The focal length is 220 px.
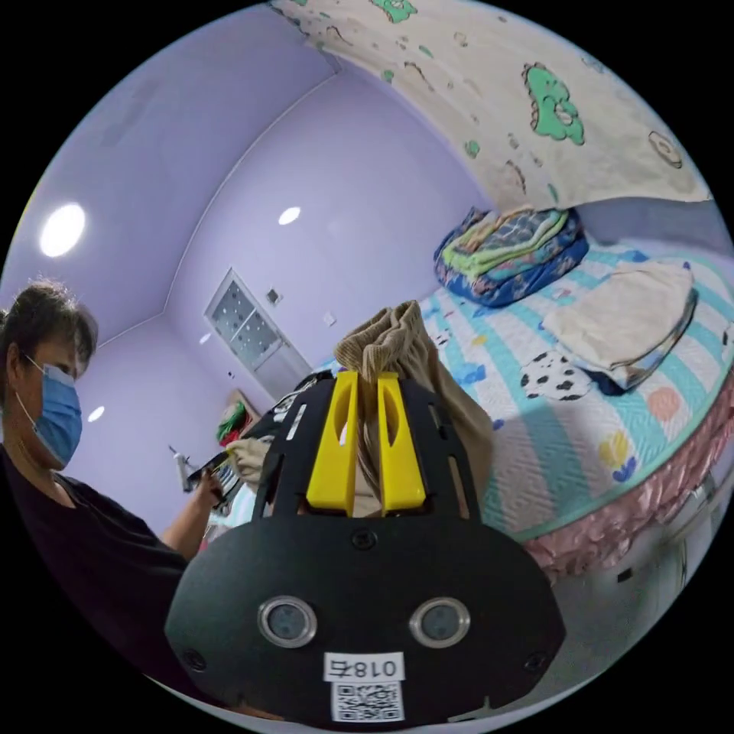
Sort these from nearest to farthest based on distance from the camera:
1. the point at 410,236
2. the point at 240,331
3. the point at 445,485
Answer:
the point at 445,485
the point at 410,236
the point at 240,331

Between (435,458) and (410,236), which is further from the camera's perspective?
(410,236)

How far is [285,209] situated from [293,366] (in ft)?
5.38

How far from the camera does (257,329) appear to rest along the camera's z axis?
2.25 metres

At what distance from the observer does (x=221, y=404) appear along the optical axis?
2.90m

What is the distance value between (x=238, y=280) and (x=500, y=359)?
2462 mm

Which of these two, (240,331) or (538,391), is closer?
(538,391)

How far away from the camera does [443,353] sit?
0.79 m

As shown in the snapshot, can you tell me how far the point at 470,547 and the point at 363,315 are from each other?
1.93 meters

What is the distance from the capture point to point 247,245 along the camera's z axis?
1.75 m

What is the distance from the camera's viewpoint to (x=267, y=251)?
1754mm

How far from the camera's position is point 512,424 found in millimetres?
362

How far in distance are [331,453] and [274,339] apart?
244.3 centimetres

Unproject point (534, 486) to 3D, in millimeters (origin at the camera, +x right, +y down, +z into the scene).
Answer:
(258, 171, 246)

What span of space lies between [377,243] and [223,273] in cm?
174.2

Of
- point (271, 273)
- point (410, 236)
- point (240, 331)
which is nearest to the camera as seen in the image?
point (410, 236)

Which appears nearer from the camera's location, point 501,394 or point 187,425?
point 501,394

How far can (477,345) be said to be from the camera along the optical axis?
67.6 centimetres

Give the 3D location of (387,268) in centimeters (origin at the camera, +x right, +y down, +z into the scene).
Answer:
(17.3, -86.1, 163.1)

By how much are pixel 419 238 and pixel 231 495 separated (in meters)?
2.07

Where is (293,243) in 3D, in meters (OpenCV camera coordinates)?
(-0.653, -1.177, 1.671)

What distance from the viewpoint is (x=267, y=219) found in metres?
1.58

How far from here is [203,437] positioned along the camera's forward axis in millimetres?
2474
